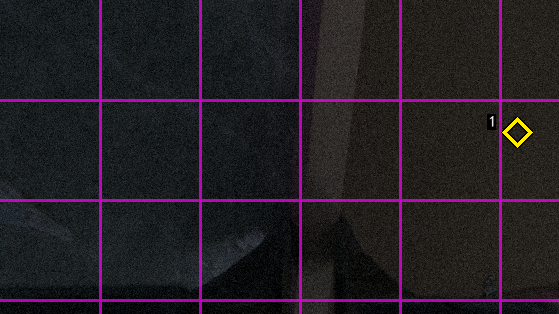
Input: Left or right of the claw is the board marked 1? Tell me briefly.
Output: For the board marked 1, it's right.
